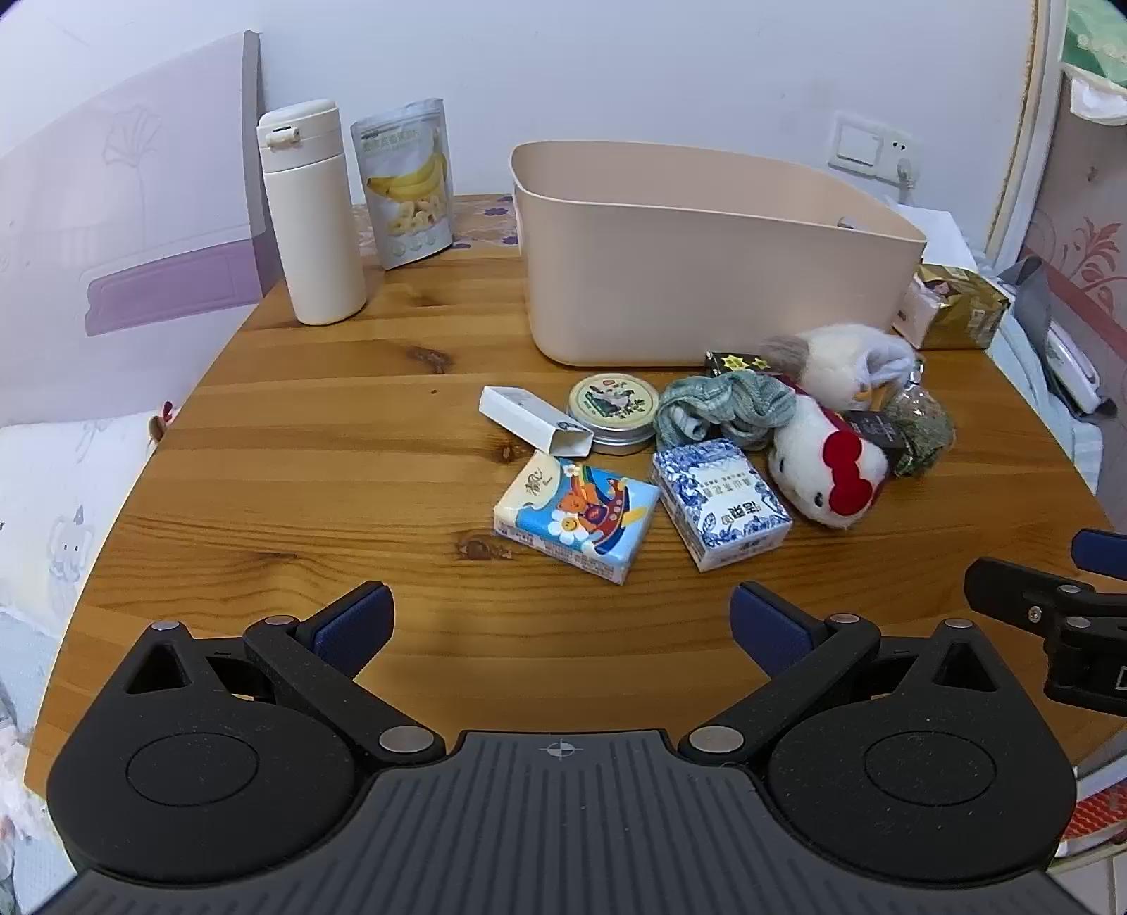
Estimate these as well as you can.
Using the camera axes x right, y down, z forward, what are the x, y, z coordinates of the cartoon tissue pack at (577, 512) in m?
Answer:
[0.007, 0.022, 0.229]
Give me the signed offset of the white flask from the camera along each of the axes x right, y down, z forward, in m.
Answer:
[-0.179, -0.221, 0.276]
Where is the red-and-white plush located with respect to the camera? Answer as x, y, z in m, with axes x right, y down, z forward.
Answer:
[0.124, 0.002, 0.227]
